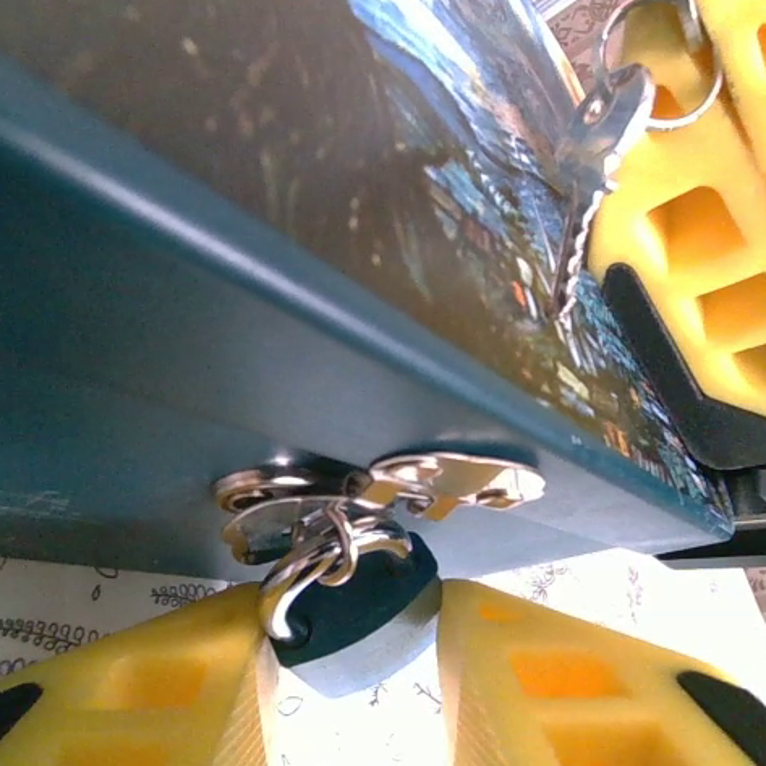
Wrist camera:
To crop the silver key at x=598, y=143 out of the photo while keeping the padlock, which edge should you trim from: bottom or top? Top.
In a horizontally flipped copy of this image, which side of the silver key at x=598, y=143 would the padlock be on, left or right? Right.
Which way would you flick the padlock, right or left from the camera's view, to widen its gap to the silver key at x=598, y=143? Left.
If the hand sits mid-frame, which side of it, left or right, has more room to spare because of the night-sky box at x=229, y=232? Right.
